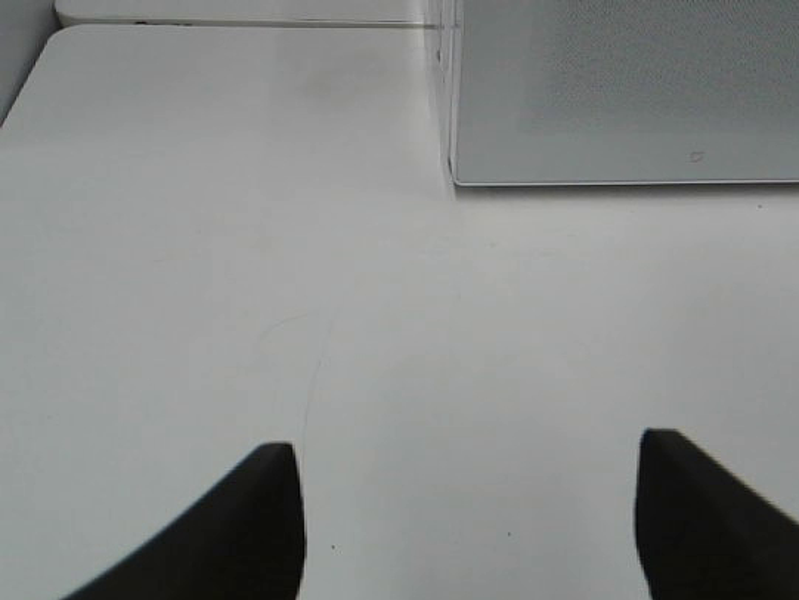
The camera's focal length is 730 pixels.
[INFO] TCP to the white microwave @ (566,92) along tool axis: 36.4 centimeters.
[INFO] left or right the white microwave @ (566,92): Right.
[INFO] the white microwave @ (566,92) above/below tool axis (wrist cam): Up 4.5 centimeters.
